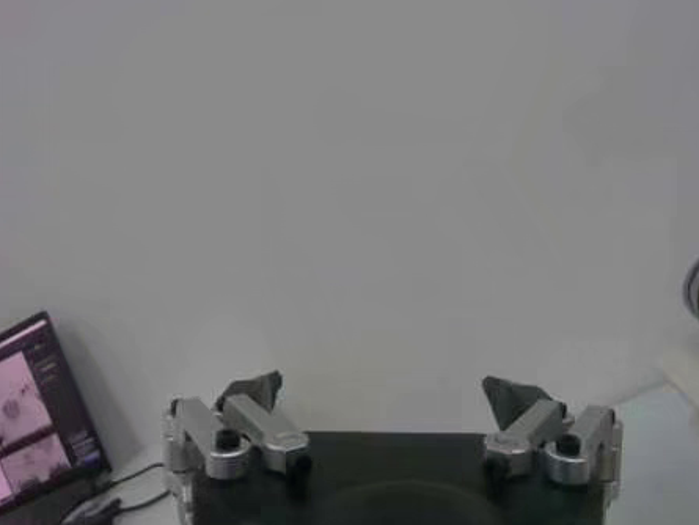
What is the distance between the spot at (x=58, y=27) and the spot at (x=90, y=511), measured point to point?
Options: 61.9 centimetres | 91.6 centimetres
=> 61.9 centimetres
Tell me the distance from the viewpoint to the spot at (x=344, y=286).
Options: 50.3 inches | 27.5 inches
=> 27.5 inches
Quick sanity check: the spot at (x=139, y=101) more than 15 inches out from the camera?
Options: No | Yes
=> Yes
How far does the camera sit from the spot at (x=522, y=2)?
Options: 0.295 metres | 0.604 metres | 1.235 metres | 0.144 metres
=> 0.604 metres
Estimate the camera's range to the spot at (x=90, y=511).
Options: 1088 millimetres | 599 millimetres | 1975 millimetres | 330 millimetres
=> 599 millimetres
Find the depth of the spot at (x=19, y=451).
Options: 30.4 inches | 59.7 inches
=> 30.4 inches
